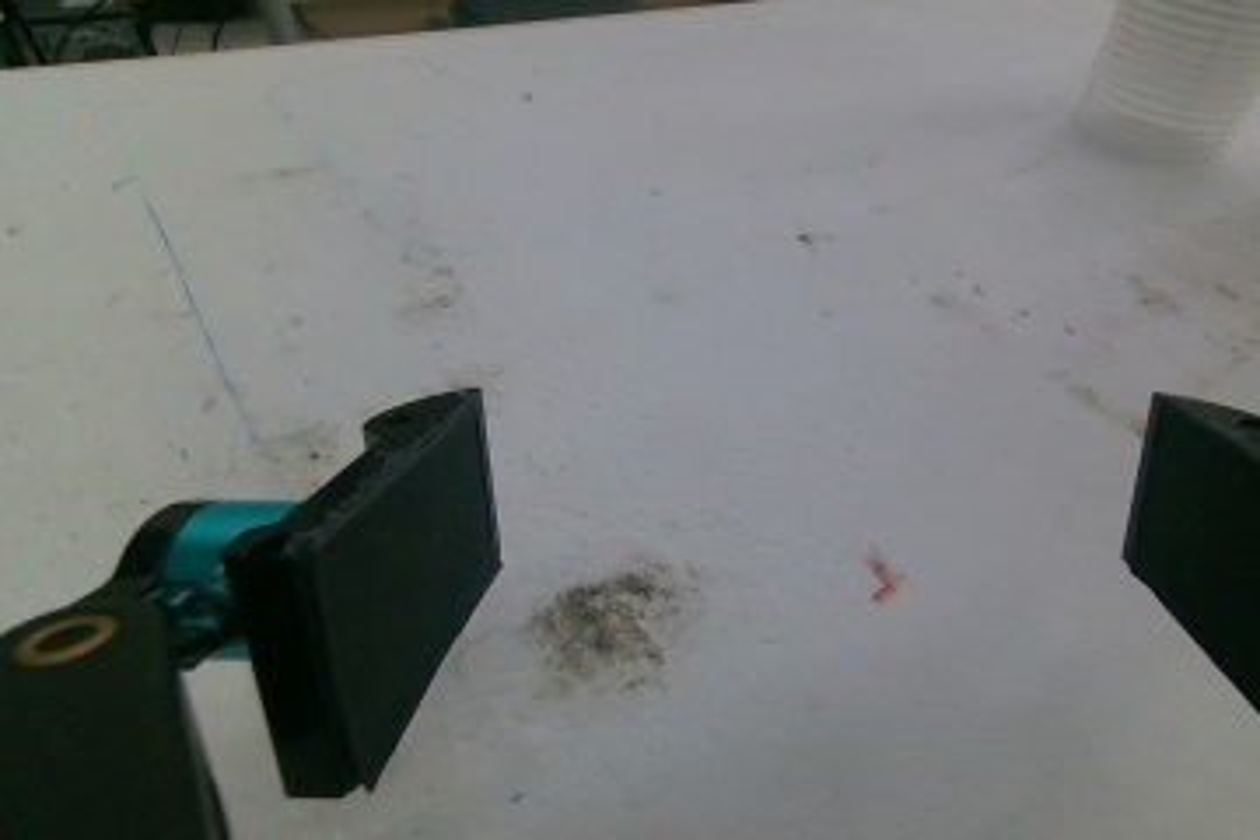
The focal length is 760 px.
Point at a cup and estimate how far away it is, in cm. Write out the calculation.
Position in the image: (1188, 61)
Edge pixels: (1106, 37), (1256, 94)
Apparent size = sqrt((1256 - 1106)^2 + (94 - 37)^2) = 160 px
True size: about 6.7 cm
Depth = focal length * true size / apparent size = 760 * 6.7 / 160 = 31.8 cm
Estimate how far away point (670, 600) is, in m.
0.144
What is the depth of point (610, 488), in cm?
16.4
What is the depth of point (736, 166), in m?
0.295
